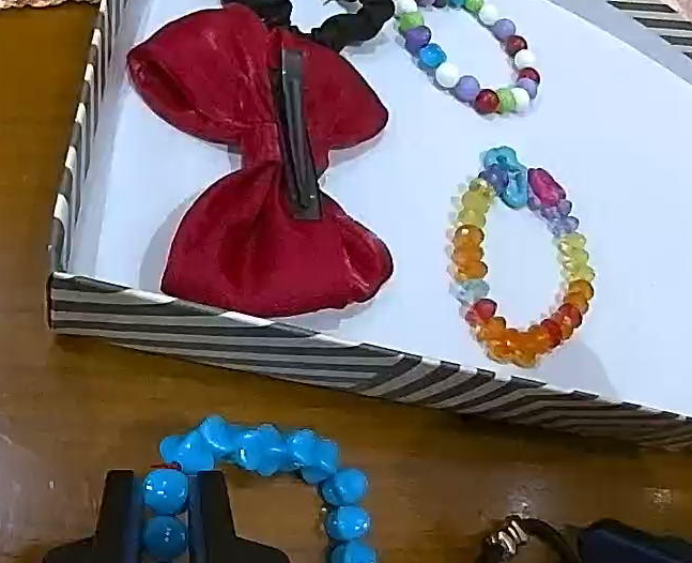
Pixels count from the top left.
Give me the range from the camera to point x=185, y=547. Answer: ~117 mm.
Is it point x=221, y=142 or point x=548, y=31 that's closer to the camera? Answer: Point x=221, y=142.
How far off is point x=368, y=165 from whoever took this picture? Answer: ~209 mm.
